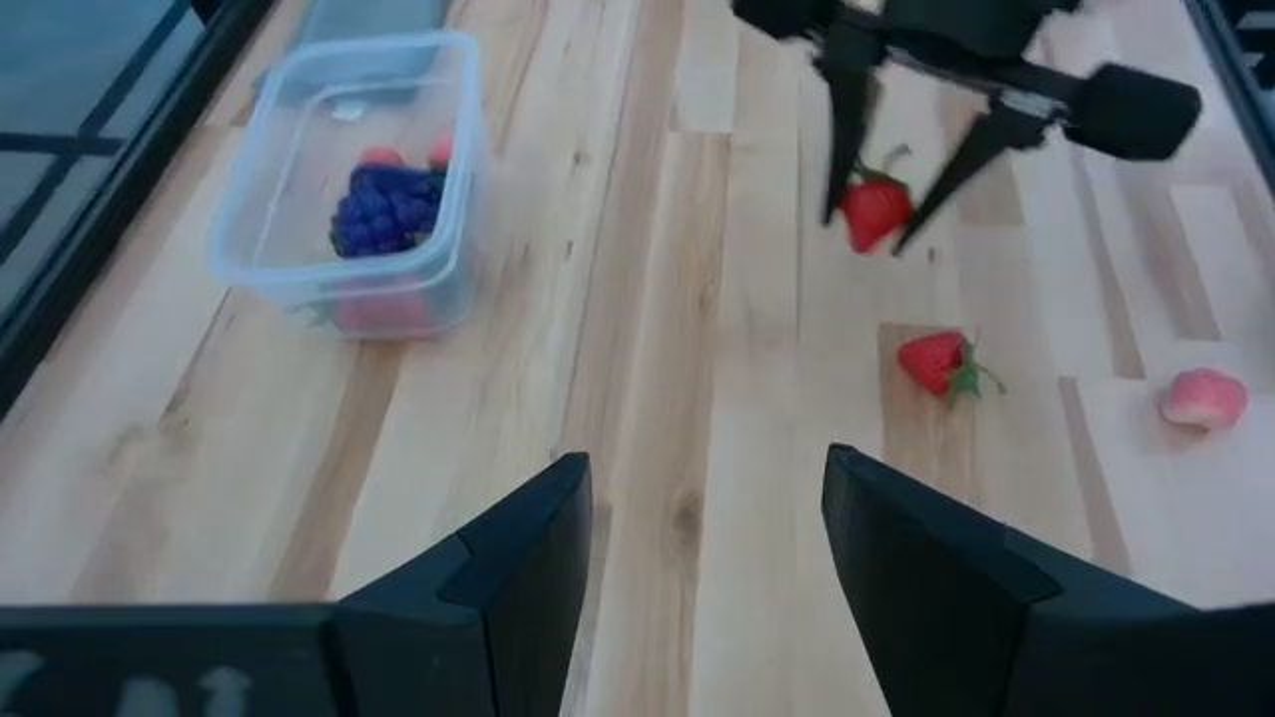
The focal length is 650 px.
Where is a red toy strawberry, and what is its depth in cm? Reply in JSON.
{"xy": [873, 206], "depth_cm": 31.1}
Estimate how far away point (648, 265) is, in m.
0.387
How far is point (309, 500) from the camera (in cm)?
33.2
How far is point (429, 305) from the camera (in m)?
0.337
